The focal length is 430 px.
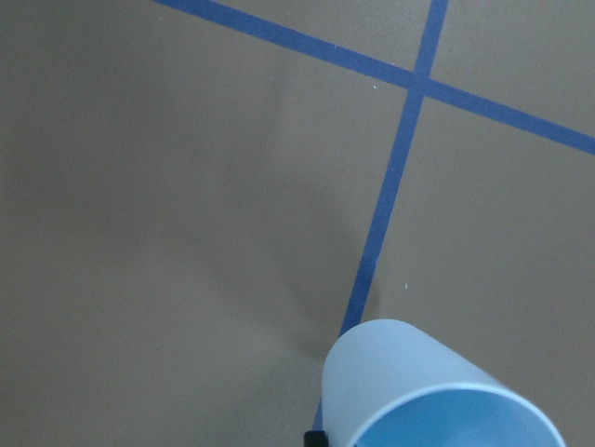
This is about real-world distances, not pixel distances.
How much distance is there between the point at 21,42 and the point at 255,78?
11.3 cm

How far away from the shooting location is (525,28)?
0.823 ft

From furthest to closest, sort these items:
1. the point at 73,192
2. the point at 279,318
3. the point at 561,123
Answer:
the point at 561,123 → the point at 279,318 → the point at 73,192

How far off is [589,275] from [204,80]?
261mm

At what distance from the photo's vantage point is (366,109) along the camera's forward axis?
23.9 centimetres

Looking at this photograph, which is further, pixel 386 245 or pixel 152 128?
pixel 386 245

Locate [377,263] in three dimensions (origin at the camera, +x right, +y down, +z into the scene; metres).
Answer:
(0.046, 0.022, 0.247)

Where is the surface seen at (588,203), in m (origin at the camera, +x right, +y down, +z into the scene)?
(0.181, -0.014, 0.268)

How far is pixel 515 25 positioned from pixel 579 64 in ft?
0.159

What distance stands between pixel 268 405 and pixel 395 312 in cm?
9.0

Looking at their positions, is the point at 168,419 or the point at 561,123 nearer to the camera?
the point at 168,419

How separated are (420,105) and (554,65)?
0.089 m

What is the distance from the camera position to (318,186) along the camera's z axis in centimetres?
23.8

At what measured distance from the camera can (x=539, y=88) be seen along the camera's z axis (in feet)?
0.838

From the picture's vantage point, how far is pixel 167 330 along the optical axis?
230 mm

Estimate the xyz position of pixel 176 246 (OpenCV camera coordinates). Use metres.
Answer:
(-0.064, 0.011, 0.227)

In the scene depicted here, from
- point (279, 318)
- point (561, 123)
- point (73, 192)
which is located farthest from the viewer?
point (561, 123)

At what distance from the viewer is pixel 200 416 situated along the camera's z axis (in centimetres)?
23.7

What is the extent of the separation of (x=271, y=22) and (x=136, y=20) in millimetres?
68

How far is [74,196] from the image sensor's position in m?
0.217

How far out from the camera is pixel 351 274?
0.245m

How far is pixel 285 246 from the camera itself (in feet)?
0.778
